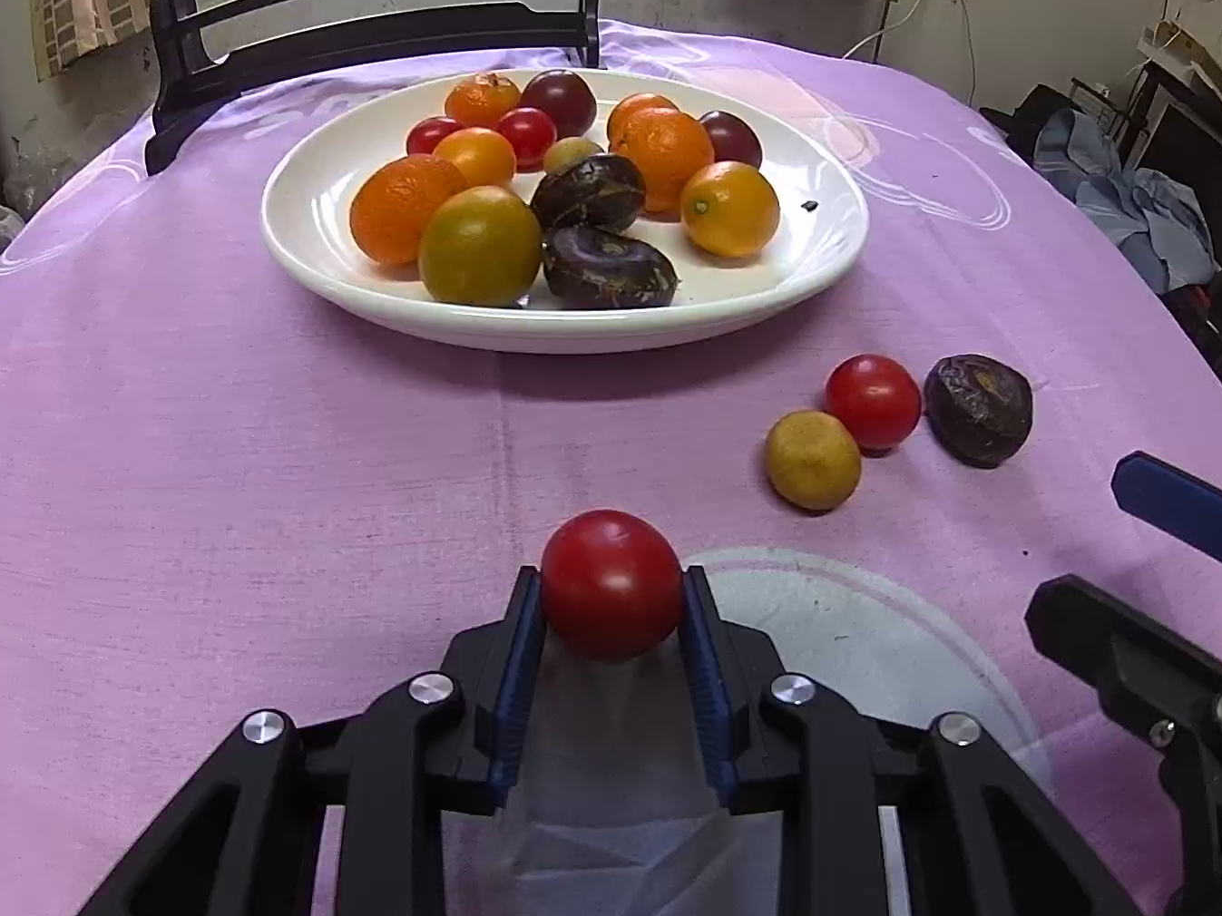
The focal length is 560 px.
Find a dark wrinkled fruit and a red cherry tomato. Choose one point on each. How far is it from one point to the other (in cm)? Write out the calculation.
Dark wrinkled fruit: at (978, 410), depth ≈ 15.4 cm
Red cherry tomato: at (611, 595), depth ≈ 10.4 cm
Offset across the image ≈ 12.7 cm
Depth offset = 15.4 - 10.4 = 5.0 cm
Straight-line distance = √(offset across the image² + depth offset²) = √(12.7² + 5.0²) = 13.6 cm
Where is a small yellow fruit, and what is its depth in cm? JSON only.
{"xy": [812, 461], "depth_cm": 13.5}
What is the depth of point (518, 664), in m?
0.087
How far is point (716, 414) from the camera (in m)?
0.166
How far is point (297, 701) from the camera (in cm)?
10.6
